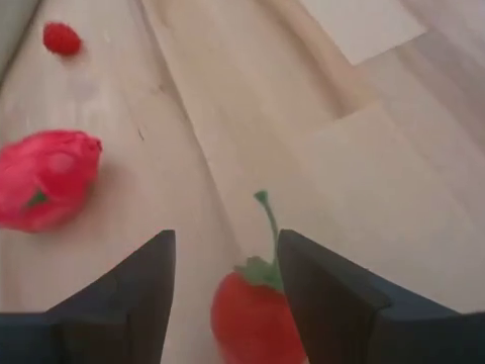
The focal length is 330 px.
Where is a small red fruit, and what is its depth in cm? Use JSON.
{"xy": [63, 41], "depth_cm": 24.4}
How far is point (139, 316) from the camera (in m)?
0.063
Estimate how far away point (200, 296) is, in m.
0.151
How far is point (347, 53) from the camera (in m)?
0.180
